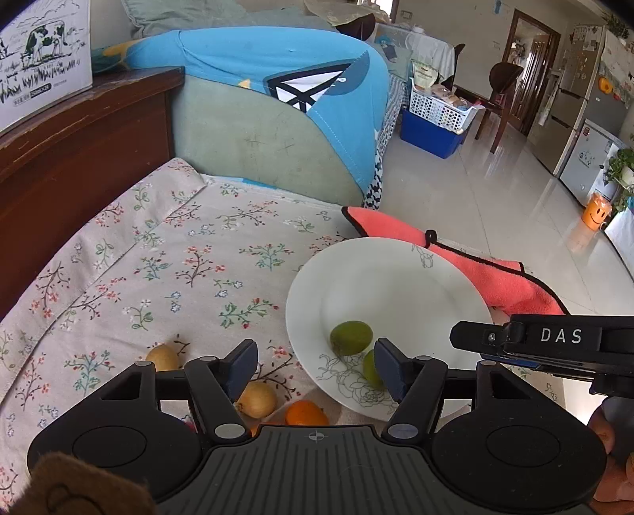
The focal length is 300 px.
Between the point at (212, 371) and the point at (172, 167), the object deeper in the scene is the point at (172, 167).
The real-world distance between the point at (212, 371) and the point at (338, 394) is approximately 13 centimeters.
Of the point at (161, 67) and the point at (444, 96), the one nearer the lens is the point at (161, 67).
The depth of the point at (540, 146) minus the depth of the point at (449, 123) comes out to 98 centimeters.
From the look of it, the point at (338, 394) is 21 centimeters from the camera.
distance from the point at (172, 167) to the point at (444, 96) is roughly 157 centimeters
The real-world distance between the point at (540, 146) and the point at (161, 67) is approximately 357 centimeters.
